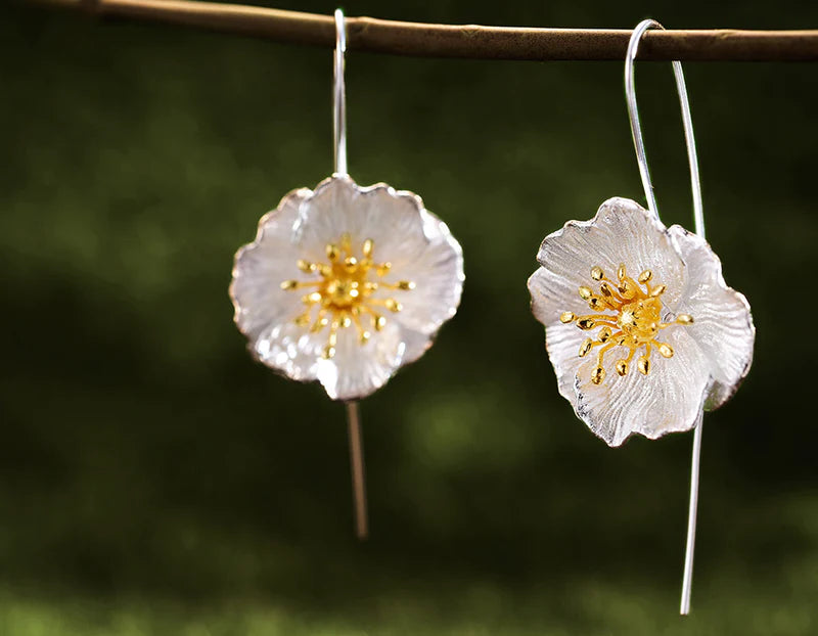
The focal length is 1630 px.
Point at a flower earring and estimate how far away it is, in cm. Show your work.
Pixel: (643, 314)
Edge pixels: (639, 24), (684, 612)
Size in the image = √((684 - 639)² + (612 - 24)²) = 590 px
Physical size ≈ 4.4 cm
Distance from the camera = focal length × physical size / size in the image = 1630 × 4.4 / 590 = 12.2 cm
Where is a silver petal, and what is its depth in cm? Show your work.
Pixel: (714, 315)
Edge pixels: (681, 227), (734, 391)
Size in the image = √((734 - 681)² + (391 - 227)²) = 172 px
Physical size ≈ 1.2 cm
Distance from the camera = focal length × physical size / size in the image = 1630 × 1.2 / 172 = 11.4 cm
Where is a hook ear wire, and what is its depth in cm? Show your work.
Pixel: (698, 228)
Edge pixels: (649, 19), (686, 612)
Size in the image = √((686 - 649)² + (612 - 19)²) = 594 px
Physical size ≈ 4.4 cm
Distance from the camera = focal length × physical size / size in the image = 1630 × 4.4 / 594 = 12.1 cm
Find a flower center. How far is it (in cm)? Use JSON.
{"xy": [346, 292], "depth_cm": 12.3}
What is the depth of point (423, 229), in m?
0.121
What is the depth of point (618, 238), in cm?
12.0
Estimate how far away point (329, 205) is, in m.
0.121
